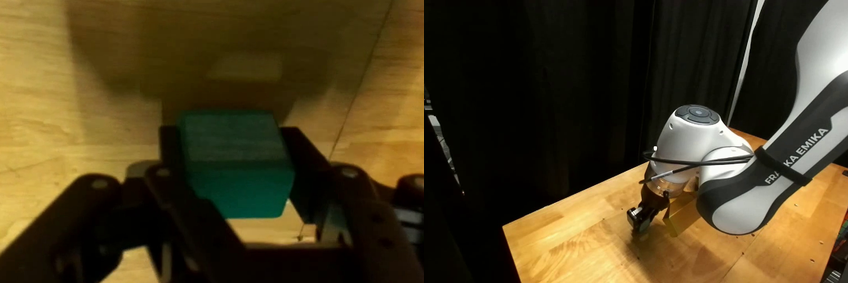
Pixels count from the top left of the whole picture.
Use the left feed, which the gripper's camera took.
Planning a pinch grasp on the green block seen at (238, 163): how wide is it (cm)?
Just about 3.5 centimeters.
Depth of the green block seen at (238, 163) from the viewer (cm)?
I'd estimate 13.2 centimeters.
